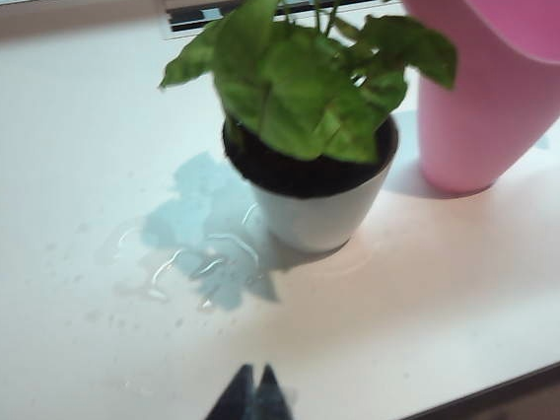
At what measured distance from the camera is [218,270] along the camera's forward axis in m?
0.423

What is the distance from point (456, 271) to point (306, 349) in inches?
6.33

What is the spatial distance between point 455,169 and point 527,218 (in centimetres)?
9.6

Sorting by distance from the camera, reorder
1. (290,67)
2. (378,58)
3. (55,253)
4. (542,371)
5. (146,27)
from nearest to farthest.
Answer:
1. (290,67)
2. (378,58)
3. (542,371)
4. (55,253)
5. (146,27)

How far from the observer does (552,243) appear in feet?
1.418

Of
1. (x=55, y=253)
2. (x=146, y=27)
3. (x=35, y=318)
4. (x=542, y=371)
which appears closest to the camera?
(x=542, y=371)

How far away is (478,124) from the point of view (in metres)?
0.364

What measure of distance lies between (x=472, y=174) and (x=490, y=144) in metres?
0.054

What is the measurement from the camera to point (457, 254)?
42.7cm

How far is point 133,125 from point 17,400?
30.7 cm

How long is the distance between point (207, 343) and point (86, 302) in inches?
4.60

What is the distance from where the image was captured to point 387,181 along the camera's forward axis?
48.1 cm

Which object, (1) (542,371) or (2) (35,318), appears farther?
(2) (35,318)

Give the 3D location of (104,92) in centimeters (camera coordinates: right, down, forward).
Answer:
(-22.0, -14.8, 57.3)

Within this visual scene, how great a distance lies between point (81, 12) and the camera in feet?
2.223

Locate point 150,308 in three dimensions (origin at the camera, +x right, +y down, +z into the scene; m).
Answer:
(-0.114, 0.086, 0.403)

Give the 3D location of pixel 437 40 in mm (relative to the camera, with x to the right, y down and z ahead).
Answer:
(97, -105, 273)

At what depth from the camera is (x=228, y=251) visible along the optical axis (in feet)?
1.425

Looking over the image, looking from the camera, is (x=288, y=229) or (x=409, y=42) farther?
(x=288, y=229)

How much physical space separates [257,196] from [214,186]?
13.6 cm

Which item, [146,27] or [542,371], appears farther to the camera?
[146,27]

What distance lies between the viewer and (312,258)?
42.8cm

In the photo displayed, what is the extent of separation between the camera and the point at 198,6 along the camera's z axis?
0.687 m
